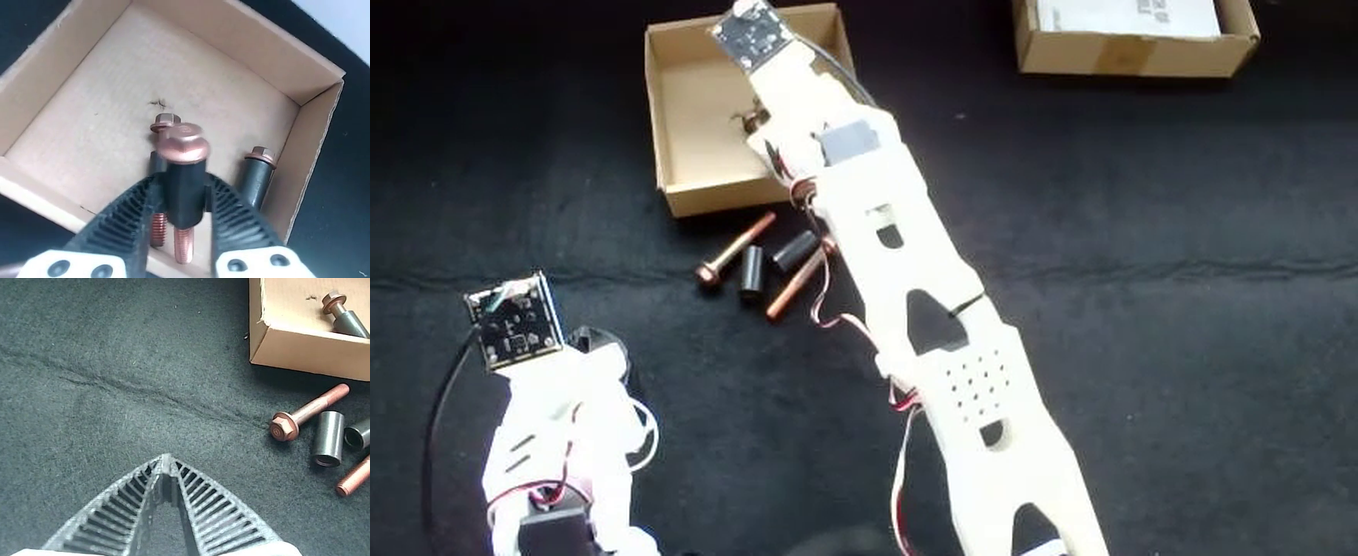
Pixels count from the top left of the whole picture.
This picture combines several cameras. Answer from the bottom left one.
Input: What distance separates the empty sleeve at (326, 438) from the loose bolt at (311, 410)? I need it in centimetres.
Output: Straight-line distance, the empty sleeve at (326, 438) to the loose bolt at (311, 410): 2 cm.
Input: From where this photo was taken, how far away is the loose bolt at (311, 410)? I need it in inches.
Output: From the viewpoint of this photo, the loose bolt at (311, 410) is 9 in away.
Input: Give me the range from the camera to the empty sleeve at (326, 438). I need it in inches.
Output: The range from the camera to the empty sleeve at (326, 438) is 8 in.
